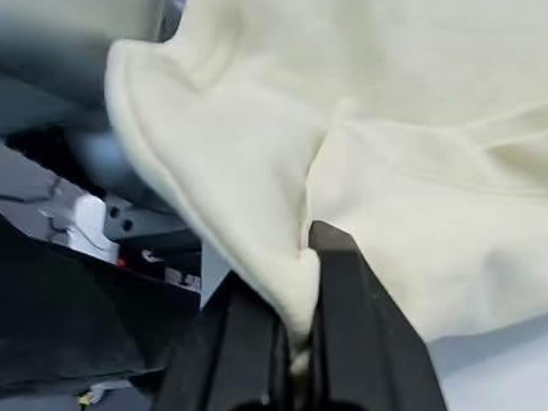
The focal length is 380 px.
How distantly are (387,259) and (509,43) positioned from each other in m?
0.096

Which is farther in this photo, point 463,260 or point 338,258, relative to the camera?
point 463,260

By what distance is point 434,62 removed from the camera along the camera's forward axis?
130mm

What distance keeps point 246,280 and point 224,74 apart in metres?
0.080

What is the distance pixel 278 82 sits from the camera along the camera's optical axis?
12.7 cm

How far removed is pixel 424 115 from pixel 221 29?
7.3 cm

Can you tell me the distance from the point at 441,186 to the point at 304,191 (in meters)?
0.046

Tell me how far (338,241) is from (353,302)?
0.015 meters

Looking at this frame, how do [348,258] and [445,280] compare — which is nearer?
[348,258]

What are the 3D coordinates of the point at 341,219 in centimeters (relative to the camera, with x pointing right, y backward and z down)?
(1.9, -10.4, 0.4)

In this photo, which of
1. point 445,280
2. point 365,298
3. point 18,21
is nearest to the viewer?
point 365,298

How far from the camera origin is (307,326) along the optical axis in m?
0.062

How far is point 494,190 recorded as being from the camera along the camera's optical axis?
112 mm

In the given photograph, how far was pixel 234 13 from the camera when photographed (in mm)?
132

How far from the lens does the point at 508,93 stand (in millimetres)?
124

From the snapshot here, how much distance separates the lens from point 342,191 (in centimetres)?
10.9

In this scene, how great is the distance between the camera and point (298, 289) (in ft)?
0.207

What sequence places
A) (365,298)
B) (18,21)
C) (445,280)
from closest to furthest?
(365,298)
(445,280)
(18,21)

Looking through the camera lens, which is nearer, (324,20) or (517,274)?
(517,274)

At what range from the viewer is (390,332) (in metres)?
0.060

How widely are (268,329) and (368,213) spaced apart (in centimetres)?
5.7

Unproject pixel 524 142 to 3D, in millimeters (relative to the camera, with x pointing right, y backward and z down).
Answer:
(78, -114, -20)

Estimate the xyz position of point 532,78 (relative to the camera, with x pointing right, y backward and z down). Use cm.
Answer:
(8.9, -12.5, -4.4)
